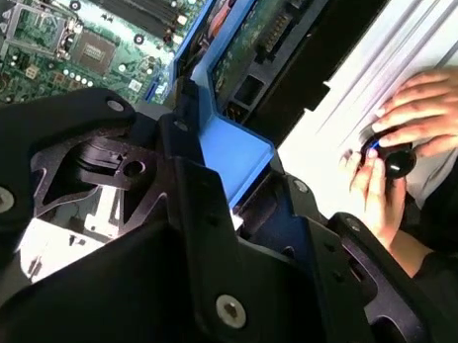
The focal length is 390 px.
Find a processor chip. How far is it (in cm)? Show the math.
Location: (94, 51)
Endpoints: (77, 44), (110, 61)
Size in pixels = sqrt((110 - 77)^2 + (61 - 44)^2) = 37 px
True size: about 3.9 cm
Depth = focal length * true size / size in pixels = 390 * 3.9 / 37 = 41.1 cm
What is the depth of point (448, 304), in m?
0.632
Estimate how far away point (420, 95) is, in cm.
45.6
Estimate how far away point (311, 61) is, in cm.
12.4
